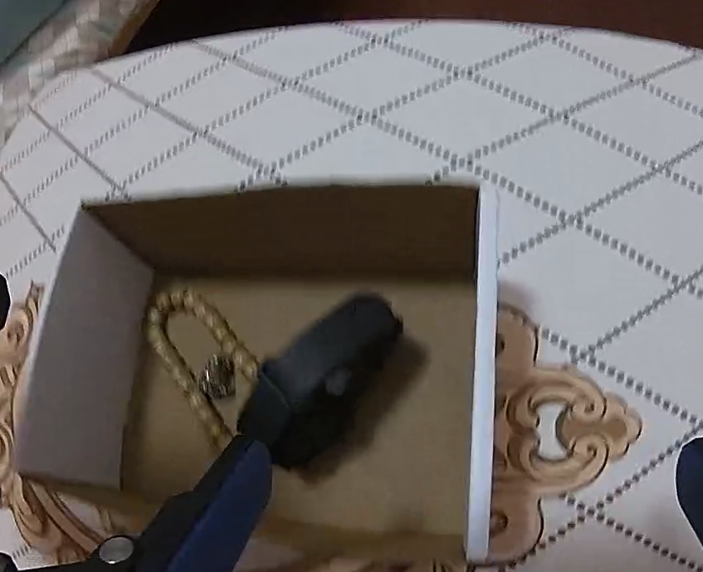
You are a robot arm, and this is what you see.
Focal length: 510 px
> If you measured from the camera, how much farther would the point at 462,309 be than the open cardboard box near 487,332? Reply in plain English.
Close to 76 mm.
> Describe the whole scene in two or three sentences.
An open box sits on a table with a patterned white covering and ornate tan scrollwork designs. Inside the box are a string of beige beads and a dark, blurry object. A black and dark blue gripper finger reaches in from the bottom of the view.
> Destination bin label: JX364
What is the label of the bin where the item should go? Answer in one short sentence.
The item should go in the bin labelled JX364.
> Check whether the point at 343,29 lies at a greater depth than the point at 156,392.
Yes.
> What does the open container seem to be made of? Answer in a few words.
Cardboard or thick paperboard.
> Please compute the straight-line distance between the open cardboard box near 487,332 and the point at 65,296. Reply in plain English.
174 mm or so.
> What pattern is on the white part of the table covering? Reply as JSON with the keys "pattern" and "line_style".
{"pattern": "diamond lattice", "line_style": "dotted"}
